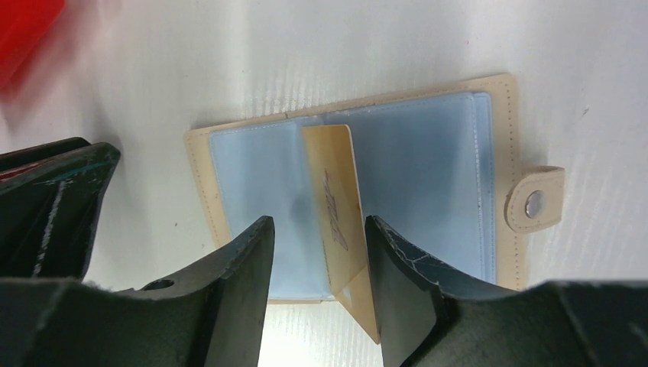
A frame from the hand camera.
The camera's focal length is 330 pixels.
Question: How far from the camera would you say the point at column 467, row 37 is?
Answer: The estimated depth of the point at column 467, row 37 from the camera is 138 mm.

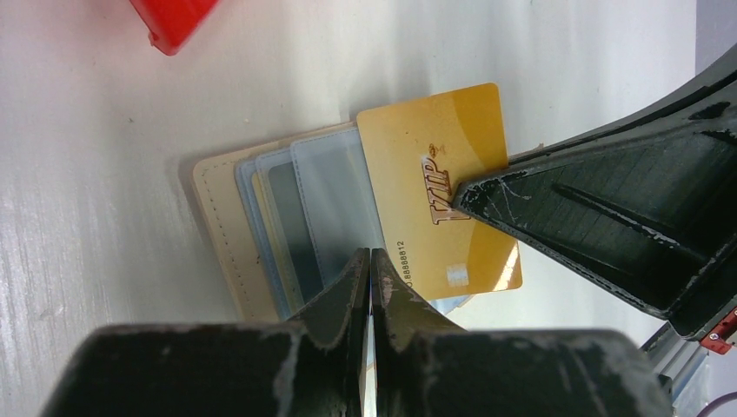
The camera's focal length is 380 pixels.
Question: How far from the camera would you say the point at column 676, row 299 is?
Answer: The estimated depth of the point at column 676, row 299 from the camera is 120 mm.

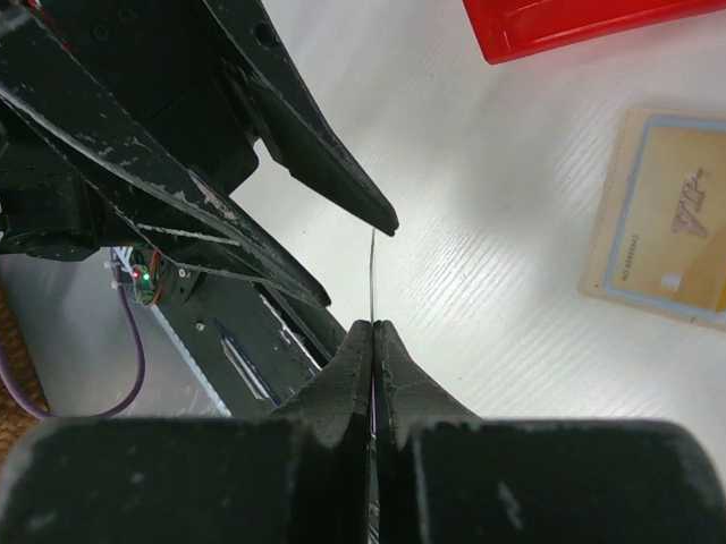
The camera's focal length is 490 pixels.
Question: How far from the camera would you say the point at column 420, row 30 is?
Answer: The estimated depth of the point at column 420, row 30 from the camera is 326 mm.

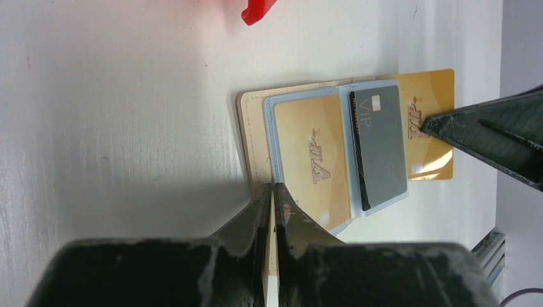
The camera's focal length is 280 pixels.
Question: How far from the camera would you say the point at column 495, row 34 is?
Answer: The estimated depth of the point at column 495, row 34 from the camera is 473 mm.

